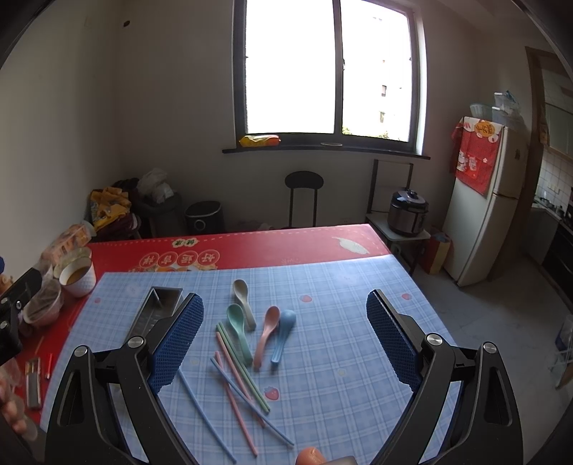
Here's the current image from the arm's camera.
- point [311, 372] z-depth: 0.355m.
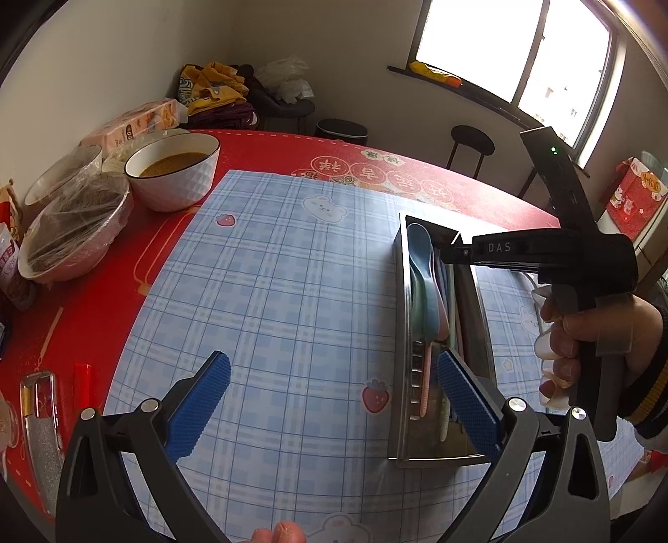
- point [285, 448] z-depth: 0.164m.
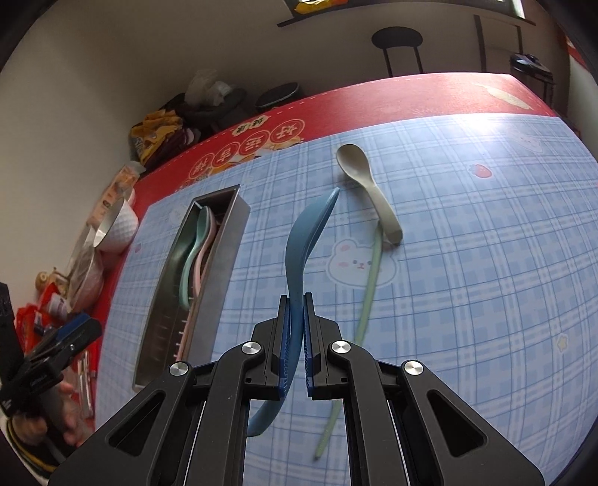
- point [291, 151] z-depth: 0.348m.
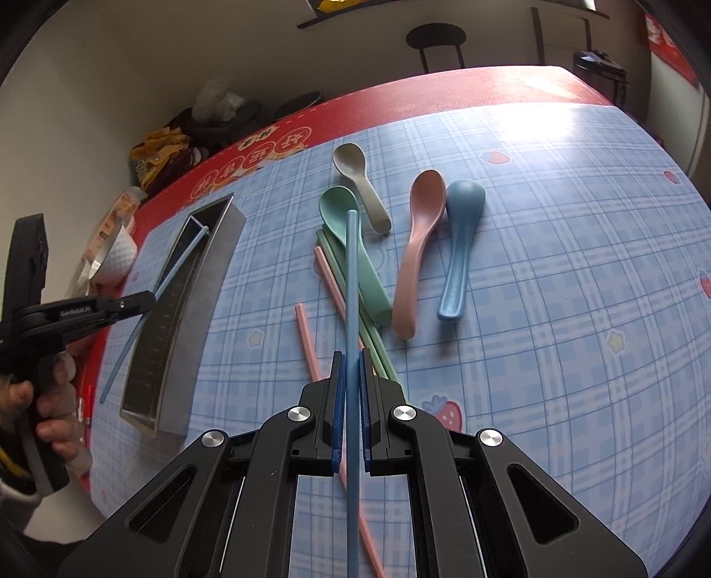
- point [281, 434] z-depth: 0.069m.
